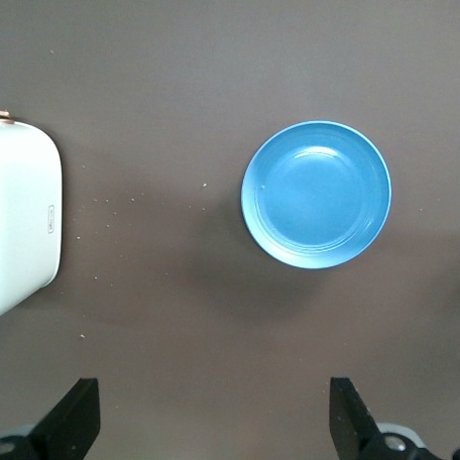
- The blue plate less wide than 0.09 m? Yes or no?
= no
